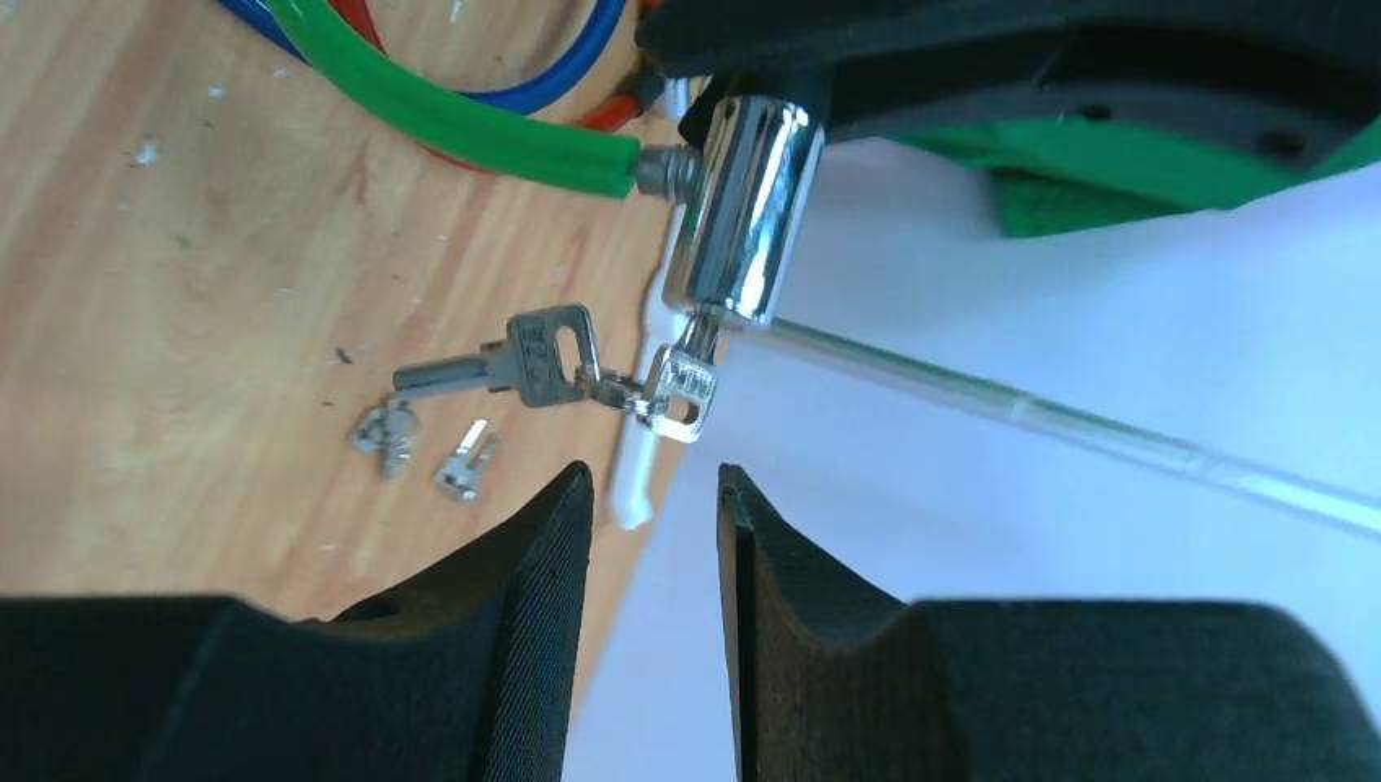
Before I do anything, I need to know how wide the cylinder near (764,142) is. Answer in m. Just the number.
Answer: 0.020
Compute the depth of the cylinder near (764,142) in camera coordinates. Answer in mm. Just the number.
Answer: 125
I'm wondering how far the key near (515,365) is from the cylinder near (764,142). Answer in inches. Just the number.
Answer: 2.4
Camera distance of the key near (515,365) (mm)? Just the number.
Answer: 131
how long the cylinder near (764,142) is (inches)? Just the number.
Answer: 1.6
